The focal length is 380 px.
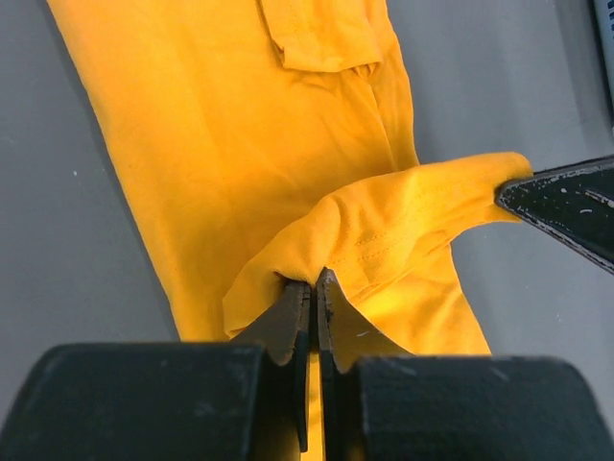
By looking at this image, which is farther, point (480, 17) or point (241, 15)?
point (480, 17)

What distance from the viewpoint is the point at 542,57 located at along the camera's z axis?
0.334m

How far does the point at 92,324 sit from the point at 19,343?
2.5cm

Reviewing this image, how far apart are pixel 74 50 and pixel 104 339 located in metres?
0.119

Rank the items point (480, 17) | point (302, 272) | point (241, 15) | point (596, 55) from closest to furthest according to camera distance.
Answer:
1. point (302, 272)
2. point (241, 15)
3. point (480, 17)
4. point (596, 55)

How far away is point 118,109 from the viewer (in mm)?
152

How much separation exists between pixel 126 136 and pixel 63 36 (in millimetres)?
46

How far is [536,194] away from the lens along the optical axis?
174mm

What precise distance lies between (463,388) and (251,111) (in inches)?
6.63

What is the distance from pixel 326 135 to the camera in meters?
0.200

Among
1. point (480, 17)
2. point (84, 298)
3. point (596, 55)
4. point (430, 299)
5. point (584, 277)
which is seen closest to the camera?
point (84, 298)

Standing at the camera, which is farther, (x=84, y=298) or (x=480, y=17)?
(x=480, y=17)

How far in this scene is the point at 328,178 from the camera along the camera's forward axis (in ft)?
0.655

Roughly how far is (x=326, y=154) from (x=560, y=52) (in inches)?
11.84

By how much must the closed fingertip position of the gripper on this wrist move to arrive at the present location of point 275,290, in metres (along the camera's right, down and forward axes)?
(-0.014, 0.003, -0.009)

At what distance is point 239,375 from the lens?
35mm

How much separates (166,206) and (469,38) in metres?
0.260

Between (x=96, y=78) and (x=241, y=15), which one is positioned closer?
(x=96, y=78)

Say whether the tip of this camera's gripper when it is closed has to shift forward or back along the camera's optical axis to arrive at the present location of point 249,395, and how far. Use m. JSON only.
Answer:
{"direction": "back", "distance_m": 0.112}

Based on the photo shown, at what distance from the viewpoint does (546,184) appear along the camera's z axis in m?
0.170

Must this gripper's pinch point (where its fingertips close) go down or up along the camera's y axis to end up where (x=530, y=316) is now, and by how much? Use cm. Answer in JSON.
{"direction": "down", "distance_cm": 5.1}

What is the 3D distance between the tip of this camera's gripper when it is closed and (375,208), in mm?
40

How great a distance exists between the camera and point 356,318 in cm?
9.4

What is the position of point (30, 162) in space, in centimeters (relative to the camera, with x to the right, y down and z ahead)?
(-11.2, -2.7, 14.7)

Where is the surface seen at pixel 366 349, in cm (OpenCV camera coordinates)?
(1.1, 2.4, 7.5)

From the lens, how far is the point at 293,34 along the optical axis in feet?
0.610

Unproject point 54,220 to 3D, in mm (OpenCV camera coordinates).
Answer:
(-104, -4, 150)
